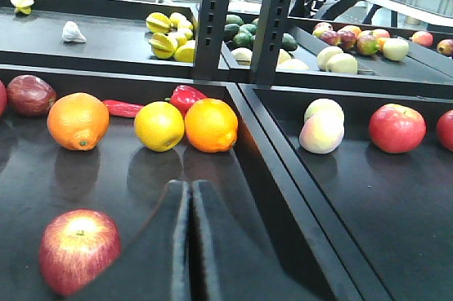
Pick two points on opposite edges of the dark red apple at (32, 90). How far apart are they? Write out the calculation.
Real size ≈ 7.1 cm
Edge pixels: (19, 112), (40, 78)
Size in pixels = √((40 − 19)² + (112 − 78)²) = 40 px
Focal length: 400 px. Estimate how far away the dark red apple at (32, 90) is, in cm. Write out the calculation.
Distance from the camera = focal length × real size ÷ size in pixels = 400 × 7.1 ÷ 40 = 71.0 cm
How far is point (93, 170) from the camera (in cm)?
62.0
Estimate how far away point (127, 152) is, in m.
0.68
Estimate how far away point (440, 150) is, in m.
0.83
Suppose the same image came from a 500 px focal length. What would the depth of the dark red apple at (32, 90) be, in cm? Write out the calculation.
Distance from the camera = focal length × real size ÷ size in pixels = 500 × 7.1 ÷ 40 = 88.8 cm
